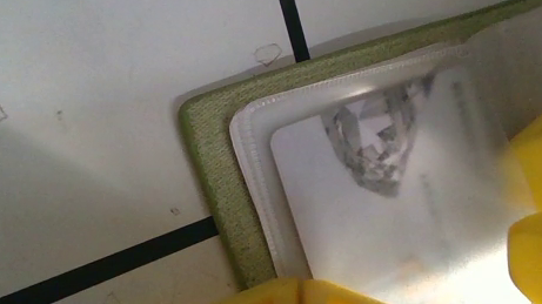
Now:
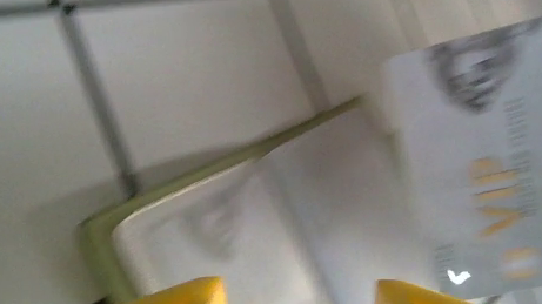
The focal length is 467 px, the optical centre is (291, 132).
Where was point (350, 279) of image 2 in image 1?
out of view
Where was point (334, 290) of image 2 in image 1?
out of view
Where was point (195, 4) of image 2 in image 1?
out of view
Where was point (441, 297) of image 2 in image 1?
on the gripper
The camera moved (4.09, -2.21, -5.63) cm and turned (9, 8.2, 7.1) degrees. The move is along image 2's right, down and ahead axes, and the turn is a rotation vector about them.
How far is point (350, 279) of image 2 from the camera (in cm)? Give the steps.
In image 1: out of view, so can't triangulate
Estimated depth ≈ 19.5 cm
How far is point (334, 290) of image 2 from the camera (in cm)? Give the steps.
In image 1: out of view, so can't triangulate
Estimated depth ≈ 18.8 cm
